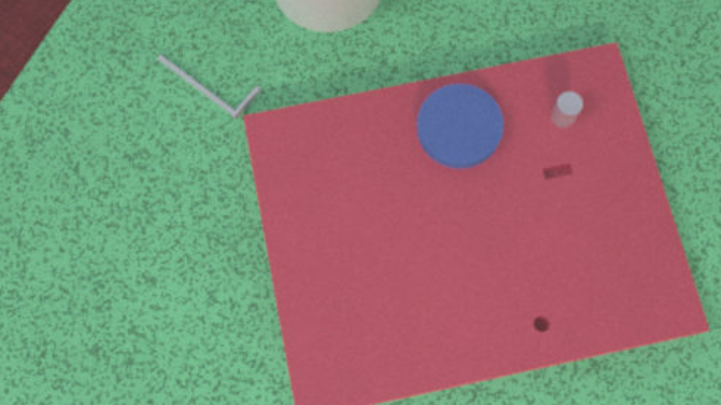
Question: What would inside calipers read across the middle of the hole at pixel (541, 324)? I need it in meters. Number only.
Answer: 0.007

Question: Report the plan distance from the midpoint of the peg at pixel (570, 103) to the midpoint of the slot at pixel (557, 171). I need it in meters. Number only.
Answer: 0.029

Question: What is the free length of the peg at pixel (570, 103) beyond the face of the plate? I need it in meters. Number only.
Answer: 0.015

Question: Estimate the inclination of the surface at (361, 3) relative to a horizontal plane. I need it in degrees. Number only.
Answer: 83

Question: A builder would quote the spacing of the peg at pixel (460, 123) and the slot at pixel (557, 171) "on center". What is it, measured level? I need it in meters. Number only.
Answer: 0.052

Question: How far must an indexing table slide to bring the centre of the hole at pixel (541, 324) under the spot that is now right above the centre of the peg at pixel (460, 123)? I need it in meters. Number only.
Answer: 0.102

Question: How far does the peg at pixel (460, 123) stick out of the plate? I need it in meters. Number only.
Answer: 0.007

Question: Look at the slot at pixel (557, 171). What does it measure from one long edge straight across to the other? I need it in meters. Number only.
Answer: 0.006

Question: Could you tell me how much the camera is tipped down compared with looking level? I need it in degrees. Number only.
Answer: 73

